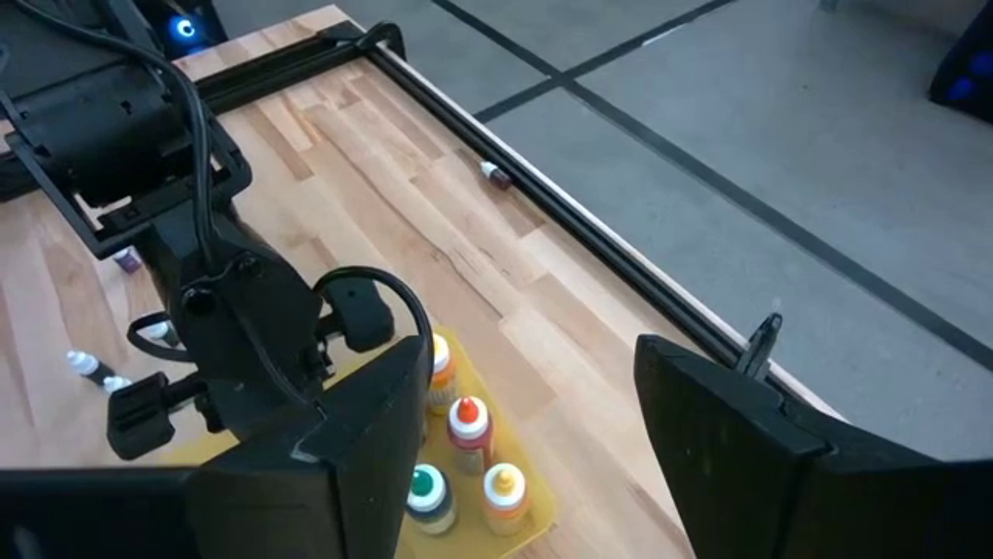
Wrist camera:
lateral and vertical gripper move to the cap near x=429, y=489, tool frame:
Left: 0.053m; down: 0.189m.
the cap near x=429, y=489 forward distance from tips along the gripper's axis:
0.160m.
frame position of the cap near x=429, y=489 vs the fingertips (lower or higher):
Lower.
